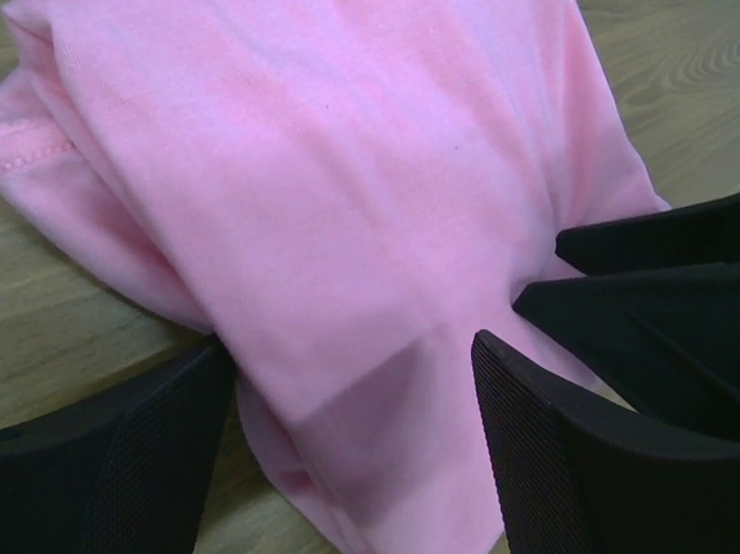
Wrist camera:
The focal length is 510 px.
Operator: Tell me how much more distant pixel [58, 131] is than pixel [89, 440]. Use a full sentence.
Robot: The difference in camera distance, pixel [58, 131] minus pixel [89, 440], is 4.4 centimeters.
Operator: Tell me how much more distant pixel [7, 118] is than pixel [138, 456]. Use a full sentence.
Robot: The difference in camera distance, pixel [7, 118] minus pixel [138, 456], is 2.5 centimeters.
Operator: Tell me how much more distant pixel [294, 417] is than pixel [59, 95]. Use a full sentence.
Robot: The difference in camera distance, pixel [294, 417] minus pixel [59, 95], is 2.1 centimeters.
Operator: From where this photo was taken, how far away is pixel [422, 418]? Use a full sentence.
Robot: Seen from the camera, pixel [422, 418] lies at a depth of 16.0 centimeters.
